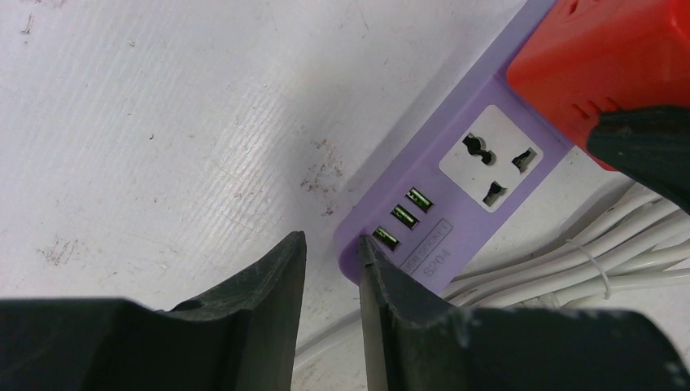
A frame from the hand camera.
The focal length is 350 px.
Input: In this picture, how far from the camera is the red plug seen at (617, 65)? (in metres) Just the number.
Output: 0.087
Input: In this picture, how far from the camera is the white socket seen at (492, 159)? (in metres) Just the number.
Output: 0.147
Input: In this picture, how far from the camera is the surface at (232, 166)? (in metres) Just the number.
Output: 0.170
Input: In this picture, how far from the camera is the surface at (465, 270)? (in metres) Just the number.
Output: 0.190
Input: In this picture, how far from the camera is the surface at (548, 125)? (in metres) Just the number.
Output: 0.141
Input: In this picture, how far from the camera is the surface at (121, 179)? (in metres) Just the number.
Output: 0.167
